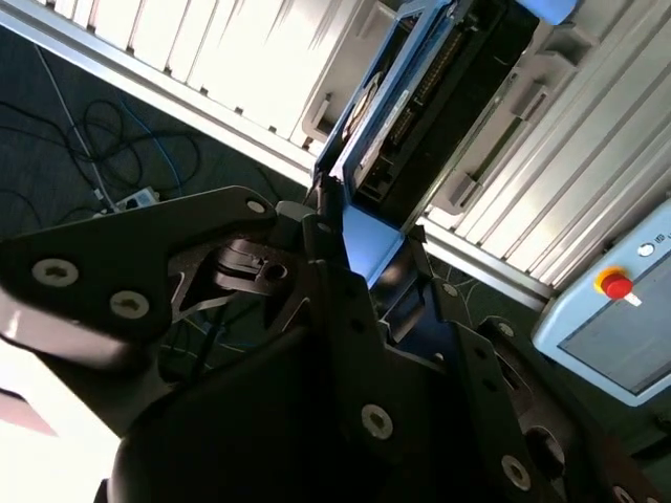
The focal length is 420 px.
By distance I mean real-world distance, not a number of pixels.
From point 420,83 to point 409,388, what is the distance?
0.09 metres

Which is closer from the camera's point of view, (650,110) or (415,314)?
(415,314)

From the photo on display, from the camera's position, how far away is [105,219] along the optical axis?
0.08 meters

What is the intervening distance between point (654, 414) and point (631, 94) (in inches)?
75.00

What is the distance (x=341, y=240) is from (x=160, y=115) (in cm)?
128.4

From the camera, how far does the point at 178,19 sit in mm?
396

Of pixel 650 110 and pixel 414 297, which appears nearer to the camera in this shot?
pixel 414 297

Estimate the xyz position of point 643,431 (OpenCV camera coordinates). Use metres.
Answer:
(1.353, 0.795, 1.796)

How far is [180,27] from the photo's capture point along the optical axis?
39.9 cm

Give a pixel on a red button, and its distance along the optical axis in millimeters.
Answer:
(613, 284), 465 millimeters

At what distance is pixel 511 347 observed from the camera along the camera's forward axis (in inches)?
4.40

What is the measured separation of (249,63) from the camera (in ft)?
1.36

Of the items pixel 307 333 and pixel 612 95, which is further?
pixel 612 95

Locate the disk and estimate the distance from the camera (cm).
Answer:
(419,94), 12.7 cm

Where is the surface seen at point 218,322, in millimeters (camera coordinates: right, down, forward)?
(-412, 260, 1482)

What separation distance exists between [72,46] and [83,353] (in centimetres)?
46.6

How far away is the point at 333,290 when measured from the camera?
89mm

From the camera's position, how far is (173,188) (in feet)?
4.33

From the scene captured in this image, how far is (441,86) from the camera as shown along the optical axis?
126mm
